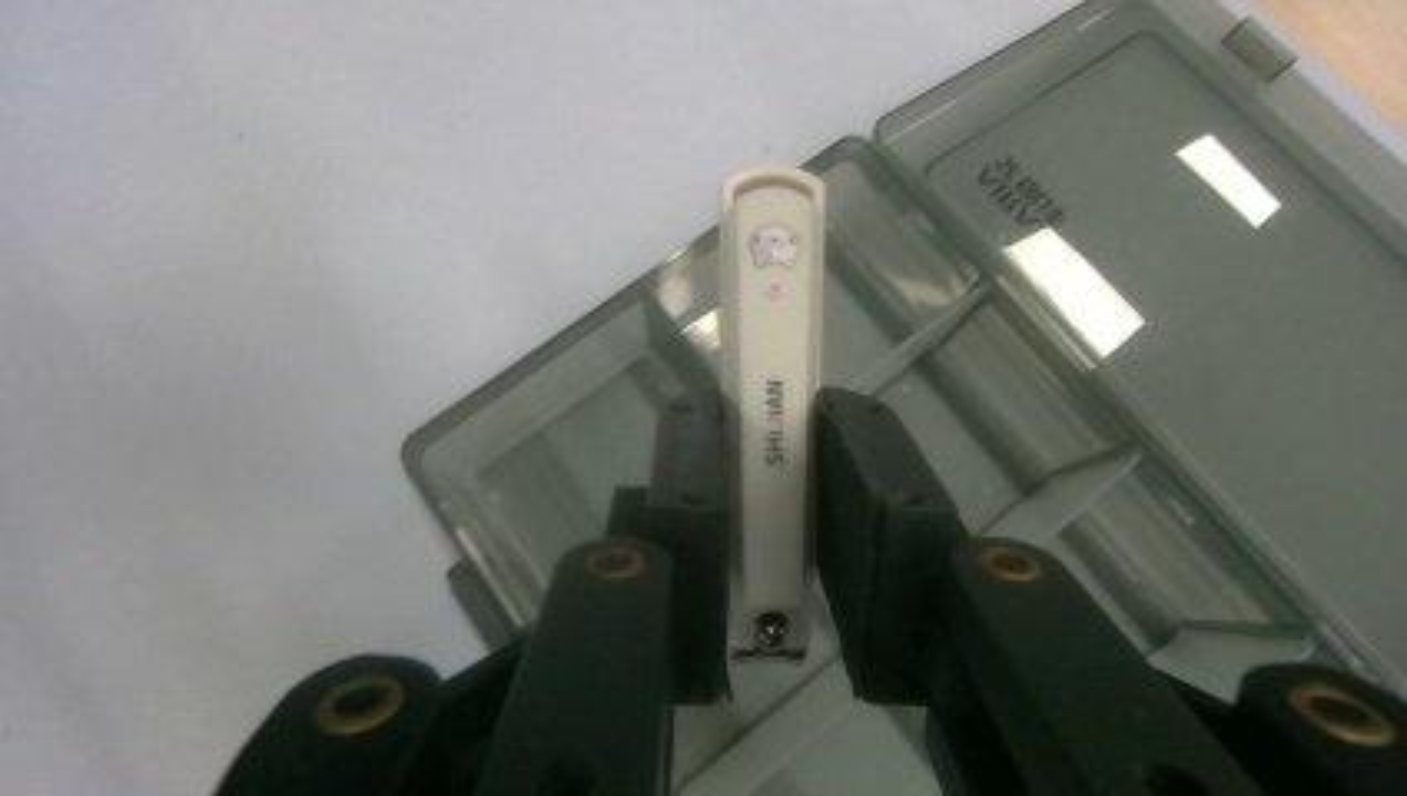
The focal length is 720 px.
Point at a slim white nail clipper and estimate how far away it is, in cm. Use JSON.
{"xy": [774, 197], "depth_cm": 8.8}
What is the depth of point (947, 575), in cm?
6.9
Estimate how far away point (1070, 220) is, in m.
0.21
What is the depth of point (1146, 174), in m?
0.21
